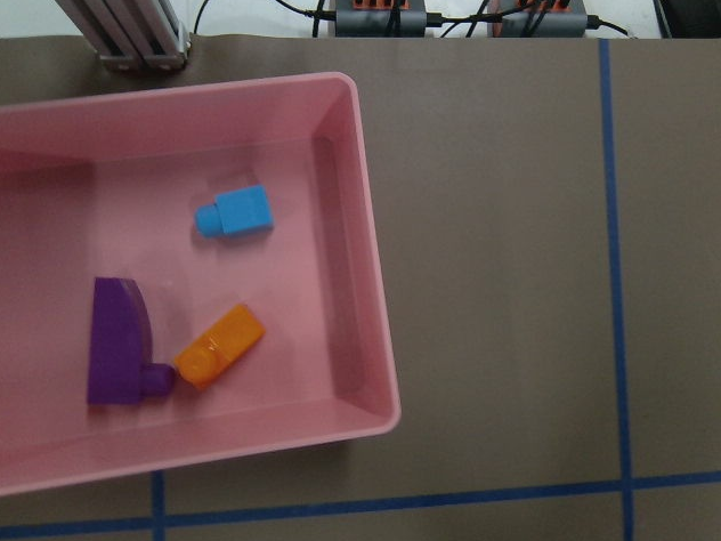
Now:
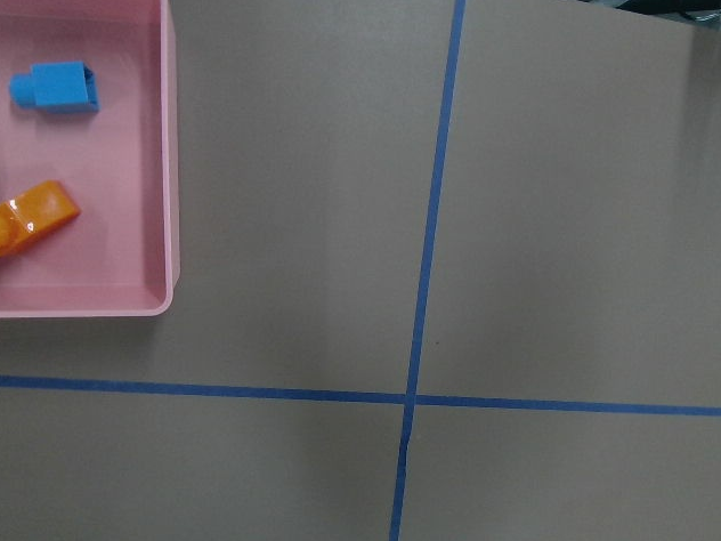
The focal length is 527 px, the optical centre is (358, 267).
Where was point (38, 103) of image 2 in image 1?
[225, 230]
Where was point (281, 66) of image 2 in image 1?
[439, 155]
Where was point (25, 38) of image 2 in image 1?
[198, 171]
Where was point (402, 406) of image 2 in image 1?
[619, 494]
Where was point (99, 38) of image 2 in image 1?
[266, 159]
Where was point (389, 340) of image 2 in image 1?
[594, 421]
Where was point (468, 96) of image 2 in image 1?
[629, 151]
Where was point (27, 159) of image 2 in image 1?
[211, 286]
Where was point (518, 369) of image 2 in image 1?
out of view
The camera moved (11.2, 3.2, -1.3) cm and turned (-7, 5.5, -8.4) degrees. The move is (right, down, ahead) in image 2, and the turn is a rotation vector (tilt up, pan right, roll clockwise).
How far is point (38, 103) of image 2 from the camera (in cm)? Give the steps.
Match in image 1: (225, 230)
Lens distortion: small
Without the rotation = (225, 230) rotated by (7, -5.5, 8.4) degrees = (179, 139)
Shift in x = 179 - 38 = 141 px
Pixels from centre = 179 - 358 = -179 px
Depth = (focal length · move right - pixels from centre · move ahead) / shift = (527 · 11.2 - (-179) · (-1.3)) / 141 = (5902.4 - 232.7) / 141 = 5669.7 / 141 = 40.2 cm
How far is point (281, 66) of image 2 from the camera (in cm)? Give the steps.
Match in image 1: (439, 155)
Lens distortion: small
Without the rotation = (439, 155) rotated by (7, -5.5, 8.4) degrees = (410, 97)
Shift in x = 410 - 281 = 129 px
Pixels from centre = 410 - 358 = 52 px
Depth = (focal length · move right - pixels from centre · move ahead) / shift = (527 · 11.2 - 52 · (-1.3)) / 129 = (5902.4 - (-67.6)) / 129 = 5970 / 129 = 46.3 cm
